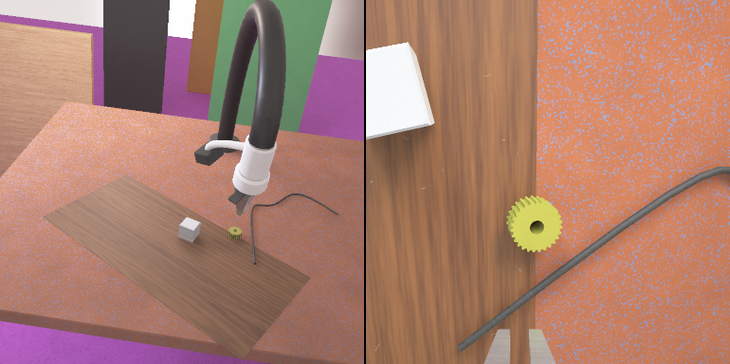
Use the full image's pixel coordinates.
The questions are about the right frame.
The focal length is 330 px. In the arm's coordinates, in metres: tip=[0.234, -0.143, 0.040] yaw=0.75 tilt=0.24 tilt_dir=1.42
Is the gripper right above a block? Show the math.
Block: pixel (379, 91)
Going straight down, the gripper lands at: (492, 246)
Offset right in the picture ≈ -0.047 m
Offset up in the picture ≈ 0.086 m
Picture right, in the arm's axes = (cos(yaw), sin(yaw)) = (cos(0.75), sin(0.75)) = (0.732, 0.682)
Picture up, in the arm's axes = (-sin(yaw), cos(yaw)) = (-0.682, 0.732)
Move = offset right × picture right + offset up × picture up = -0.047 × (0.732, 0.682) + 0.086 × (-0.682, 0.732) = (-0.093, 0.031) m
New position = tip + move = (0.234, -0.143) + (-0.093, 0.031) = (0.141, -0.112) m
Distance to move = √((-0.093)² + 0.031²) = 0.098 m
Lined up (within 0.02 m)? 0.098 ≥ 0.02, so no
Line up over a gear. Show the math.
Gear: pixel (539, 230)
Going straight down, the gripper lands at: (492, 246)
Offset right in the picture ≈ 0.026 m
Offset up in the picture ≈ 0.012 m
Picture right, in the arm's axes = (cos(yaw), sin(yaw)) = (cos(0.75), sin(0.75)) = (0.732, 0.682)
Picture up, in the arm's axes = (-sin(yaw), cos(yaw)) = (-0.682, 0.732)
Move = offset right × picture right + offset up × picture up = 0.026 × (0.732, 0.682) + 0.012 × (-0.682, 0.732) = (0.011, 0.027) m
New position = tip + move = (0.234, -0.143) + (0.011, 0.027) = (0.245, -0.116) m
Distance to move = √(0.011² + 0.027²) = 0.029 m
Lined up to begin with (within 0.02 m)? 0.029 ≥ 0.02, so no
